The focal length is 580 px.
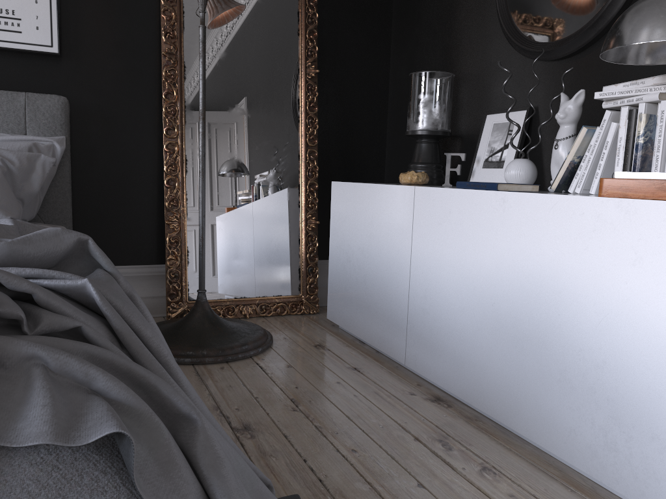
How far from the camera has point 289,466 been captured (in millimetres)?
1826

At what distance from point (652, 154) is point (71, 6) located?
3.03 m

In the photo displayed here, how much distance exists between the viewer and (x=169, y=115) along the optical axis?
133 inches

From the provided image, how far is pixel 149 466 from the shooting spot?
998 mm

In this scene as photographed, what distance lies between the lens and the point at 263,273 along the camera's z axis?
146 inches

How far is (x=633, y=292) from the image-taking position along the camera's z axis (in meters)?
1.59

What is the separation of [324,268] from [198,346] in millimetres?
1414

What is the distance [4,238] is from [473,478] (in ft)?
5.63

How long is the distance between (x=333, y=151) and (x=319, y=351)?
5.12 ft

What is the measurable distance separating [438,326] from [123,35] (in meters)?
2.46

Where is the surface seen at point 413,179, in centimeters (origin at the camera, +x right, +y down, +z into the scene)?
(43, -43, 306)

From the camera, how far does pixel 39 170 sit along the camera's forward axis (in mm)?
2835

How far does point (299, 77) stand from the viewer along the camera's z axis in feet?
12.2

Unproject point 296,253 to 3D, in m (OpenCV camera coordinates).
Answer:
(-0.24, -0.05, 3.79)

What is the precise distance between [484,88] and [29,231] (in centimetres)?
235

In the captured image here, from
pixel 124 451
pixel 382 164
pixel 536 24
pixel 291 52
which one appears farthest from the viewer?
pixel 382 164

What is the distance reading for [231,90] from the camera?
3.55 meters

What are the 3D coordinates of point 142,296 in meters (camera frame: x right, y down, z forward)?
(-1.18, 0.22, 3.57)

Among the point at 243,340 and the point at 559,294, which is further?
the point at 243,340

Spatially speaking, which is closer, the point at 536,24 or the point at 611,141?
the point at 611,141

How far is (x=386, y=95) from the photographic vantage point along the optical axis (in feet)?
13.4

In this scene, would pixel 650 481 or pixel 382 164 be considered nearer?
pixel 650 481

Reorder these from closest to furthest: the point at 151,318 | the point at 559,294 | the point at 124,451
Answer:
1. the point at 124,451
2. the point at 151,318
3. the point at 559,294
